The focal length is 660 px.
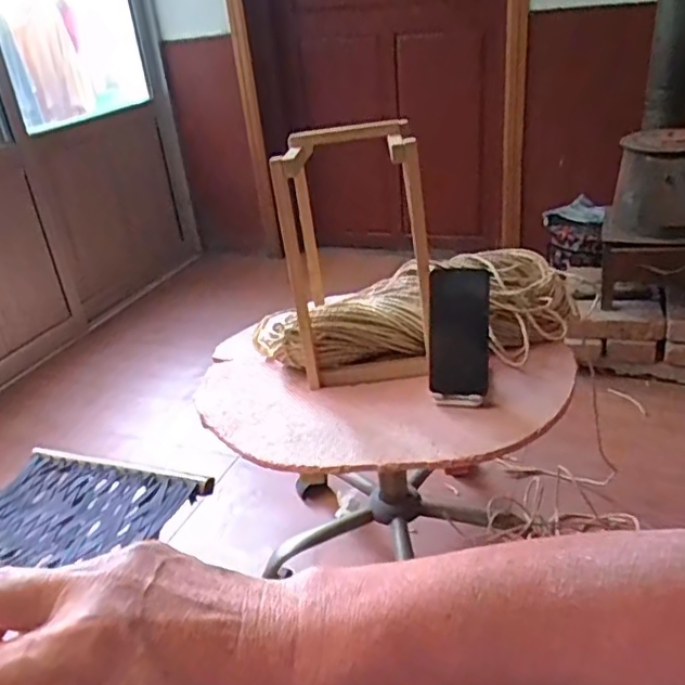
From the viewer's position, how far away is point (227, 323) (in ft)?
6.333

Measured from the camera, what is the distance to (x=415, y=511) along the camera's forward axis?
1105 millimetres

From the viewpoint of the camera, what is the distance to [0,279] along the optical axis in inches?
67.95

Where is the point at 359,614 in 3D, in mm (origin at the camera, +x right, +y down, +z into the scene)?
(8, 123, 301)

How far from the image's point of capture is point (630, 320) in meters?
1.538

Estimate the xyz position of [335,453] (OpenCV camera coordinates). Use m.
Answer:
(-0.008, 0.133, 0.794)

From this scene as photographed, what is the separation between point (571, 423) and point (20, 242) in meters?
1.456

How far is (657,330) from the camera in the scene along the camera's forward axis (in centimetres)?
153.6

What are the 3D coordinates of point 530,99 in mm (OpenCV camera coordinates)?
(451, -584, 1596)

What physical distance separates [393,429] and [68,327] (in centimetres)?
141.0

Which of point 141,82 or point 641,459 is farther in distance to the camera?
point 141,82

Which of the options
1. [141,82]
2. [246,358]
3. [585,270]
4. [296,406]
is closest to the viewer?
[296,406]

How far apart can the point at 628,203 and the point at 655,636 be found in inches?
53.18

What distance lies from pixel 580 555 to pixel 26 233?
5.846ft

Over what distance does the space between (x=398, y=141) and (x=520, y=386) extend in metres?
0.354

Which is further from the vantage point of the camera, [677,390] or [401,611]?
[677,390]

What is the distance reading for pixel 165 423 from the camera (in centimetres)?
159.7

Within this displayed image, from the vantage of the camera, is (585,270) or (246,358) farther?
(585,270)

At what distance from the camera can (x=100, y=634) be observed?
0.268 m

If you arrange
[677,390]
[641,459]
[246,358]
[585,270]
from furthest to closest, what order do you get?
1. [585,270]
2. [677,390]
3. [641,459]
4. [246,358]

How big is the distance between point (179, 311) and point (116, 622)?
183.6cm

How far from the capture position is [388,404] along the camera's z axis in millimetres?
875

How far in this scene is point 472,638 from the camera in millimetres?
302
